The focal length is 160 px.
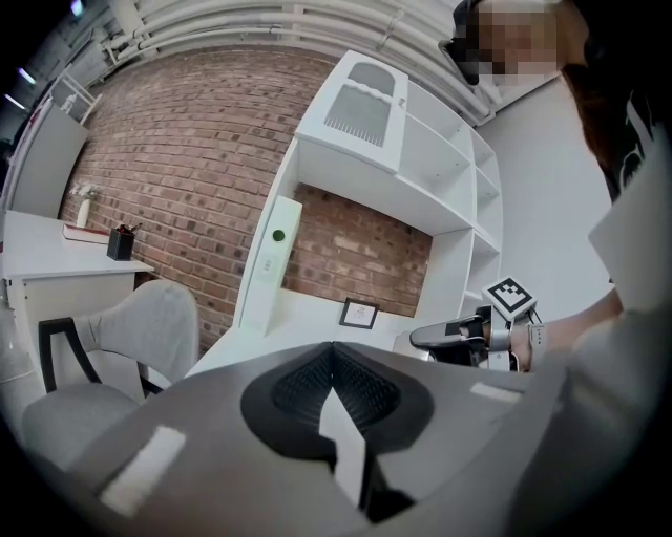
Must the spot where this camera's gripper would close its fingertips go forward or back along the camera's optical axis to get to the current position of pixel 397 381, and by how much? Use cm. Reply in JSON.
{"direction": "back", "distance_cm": 5.2}

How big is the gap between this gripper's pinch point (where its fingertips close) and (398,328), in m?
0.69

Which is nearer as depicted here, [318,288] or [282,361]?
[282,361]

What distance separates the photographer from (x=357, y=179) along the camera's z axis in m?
0.48

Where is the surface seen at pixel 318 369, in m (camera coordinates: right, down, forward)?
(-0.009, 0.065, 0.088)

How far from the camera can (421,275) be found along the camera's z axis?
0.81m

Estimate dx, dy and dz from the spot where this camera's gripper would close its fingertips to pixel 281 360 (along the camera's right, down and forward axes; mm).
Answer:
(-36, 0, -31)

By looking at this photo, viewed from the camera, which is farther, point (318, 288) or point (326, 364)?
point (318, 288)

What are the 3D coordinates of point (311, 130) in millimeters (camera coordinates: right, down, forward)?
(-56, -351, 338)

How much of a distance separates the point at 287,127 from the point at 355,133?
49.9cm

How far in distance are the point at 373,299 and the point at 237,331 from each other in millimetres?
595

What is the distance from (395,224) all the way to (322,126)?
1.859 ft

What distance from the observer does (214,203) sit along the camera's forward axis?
56.8cm

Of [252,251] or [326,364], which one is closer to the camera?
[326,364]

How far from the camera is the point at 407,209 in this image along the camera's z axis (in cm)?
56.9

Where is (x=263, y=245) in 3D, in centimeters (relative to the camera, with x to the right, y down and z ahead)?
(-14.7, -4.0, 31.7)

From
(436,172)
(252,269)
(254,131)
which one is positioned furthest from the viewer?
(436,172)

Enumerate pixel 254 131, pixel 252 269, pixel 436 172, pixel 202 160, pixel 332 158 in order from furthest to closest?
pixel 436 172 > pixel 254 131 > pixel 202 160 > pixel 332 158 > pixel 252 269

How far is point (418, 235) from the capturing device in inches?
31.41

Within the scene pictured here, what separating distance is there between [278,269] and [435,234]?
2.438ft

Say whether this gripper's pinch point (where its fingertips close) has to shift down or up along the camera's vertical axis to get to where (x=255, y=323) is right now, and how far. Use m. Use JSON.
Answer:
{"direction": "down", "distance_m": 0.077}

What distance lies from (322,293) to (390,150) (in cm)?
58.4

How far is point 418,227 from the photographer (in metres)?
0.69

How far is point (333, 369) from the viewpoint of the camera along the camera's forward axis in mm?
101

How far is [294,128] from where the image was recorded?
2.078ft

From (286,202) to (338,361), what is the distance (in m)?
0.32

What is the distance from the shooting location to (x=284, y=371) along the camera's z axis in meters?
0.07
